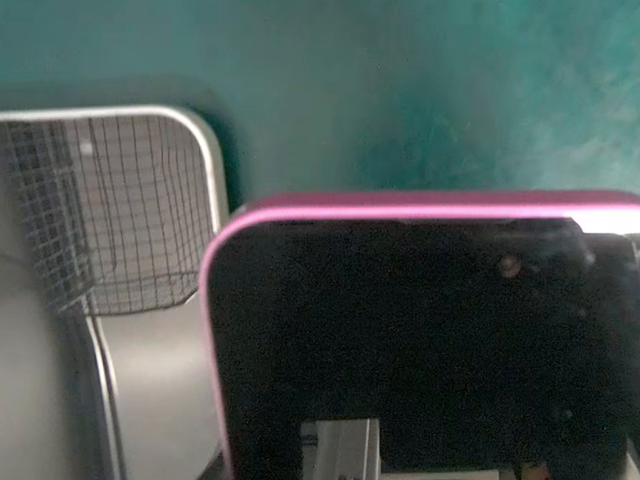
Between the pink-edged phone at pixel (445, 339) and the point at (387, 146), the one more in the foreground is the pink-edged phone at pixel (445, 339).
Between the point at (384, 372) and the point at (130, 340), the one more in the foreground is the point at (384, 372).
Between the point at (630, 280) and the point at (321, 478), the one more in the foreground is the point at (630, 280).
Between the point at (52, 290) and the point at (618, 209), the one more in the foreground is the point at (618, 209).
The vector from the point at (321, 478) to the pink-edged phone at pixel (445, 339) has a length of 29 mm.
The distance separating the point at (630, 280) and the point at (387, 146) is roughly 74 mm.
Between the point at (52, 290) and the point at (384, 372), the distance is 101 mm.
